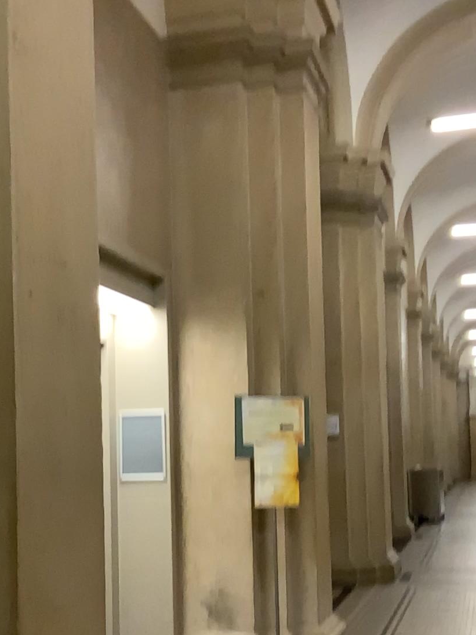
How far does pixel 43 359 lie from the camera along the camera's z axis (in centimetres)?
252

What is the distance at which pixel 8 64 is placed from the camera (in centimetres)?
249

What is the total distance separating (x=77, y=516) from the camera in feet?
8.48

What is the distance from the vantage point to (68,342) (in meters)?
2.66
